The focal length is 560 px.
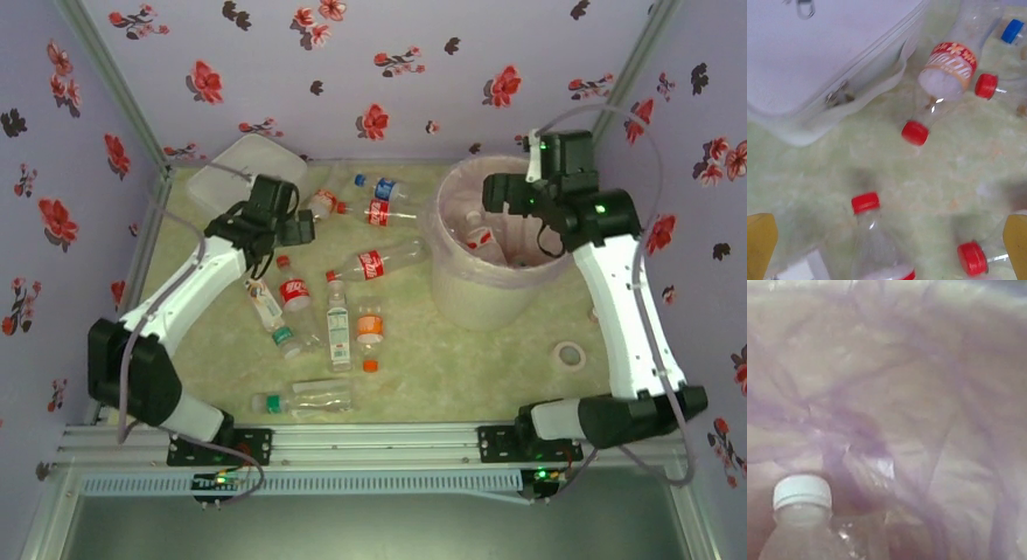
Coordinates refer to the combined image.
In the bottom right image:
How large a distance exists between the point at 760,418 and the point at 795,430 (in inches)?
0.84

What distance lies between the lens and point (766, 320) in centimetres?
19.2

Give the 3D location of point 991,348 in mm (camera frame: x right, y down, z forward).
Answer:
(35, -24, 194)

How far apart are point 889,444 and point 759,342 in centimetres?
9.5

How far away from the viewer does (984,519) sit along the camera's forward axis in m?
0.292

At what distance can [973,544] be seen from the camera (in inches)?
12.69

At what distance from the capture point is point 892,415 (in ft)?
0.816

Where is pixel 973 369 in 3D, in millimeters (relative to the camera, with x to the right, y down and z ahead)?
(31, -18, 207)

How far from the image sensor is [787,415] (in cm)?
24.3

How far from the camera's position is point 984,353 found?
197mm

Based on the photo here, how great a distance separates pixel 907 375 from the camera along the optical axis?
0.722 ft

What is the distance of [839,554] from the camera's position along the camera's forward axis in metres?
0.274

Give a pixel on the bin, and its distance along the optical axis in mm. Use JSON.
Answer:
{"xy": [1019, 451], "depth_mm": 234}

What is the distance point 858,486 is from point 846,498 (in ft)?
0.048
